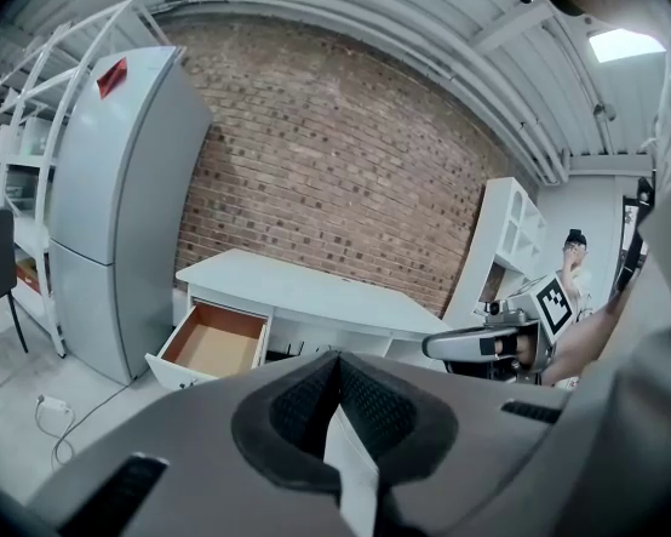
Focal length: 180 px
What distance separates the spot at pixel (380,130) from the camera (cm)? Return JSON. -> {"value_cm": 108.9}
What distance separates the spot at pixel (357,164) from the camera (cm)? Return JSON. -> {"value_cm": 111.4}
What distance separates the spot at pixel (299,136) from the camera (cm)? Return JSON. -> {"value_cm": 99.0}
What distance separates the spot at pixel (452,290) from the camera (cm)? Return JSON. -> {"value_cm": 159.8}
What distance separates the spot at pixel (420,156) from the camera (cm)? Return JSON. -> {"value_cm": 120.4}
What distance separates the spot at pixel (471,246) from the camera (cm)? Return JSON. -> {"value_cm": 143.5}
